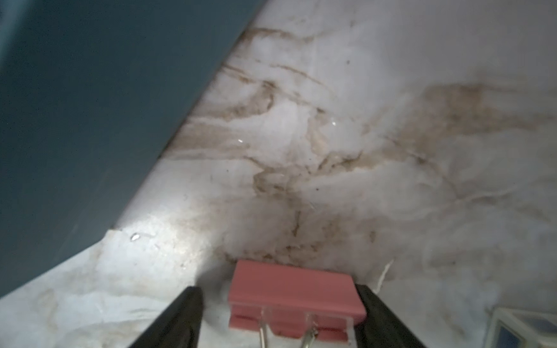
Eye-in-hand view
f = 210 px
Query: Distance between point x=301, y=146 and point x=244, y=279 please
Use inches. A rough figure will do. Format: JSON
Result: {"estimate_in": 2}
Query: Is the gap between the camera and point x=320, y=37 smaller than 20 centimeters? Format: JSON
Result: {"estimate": true}
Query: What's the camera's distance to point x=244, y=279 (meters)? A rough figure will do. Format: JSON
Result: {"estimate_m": 0.08}
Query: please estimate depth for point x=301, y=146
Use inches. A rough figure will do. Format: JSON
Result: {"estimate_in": 4}
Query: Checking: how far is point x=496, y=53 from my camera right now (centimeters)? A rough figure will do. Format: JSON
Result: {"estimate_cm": 9}
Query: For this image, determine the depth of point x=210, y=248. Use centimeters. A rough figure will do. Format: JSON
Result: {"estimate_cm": 9}
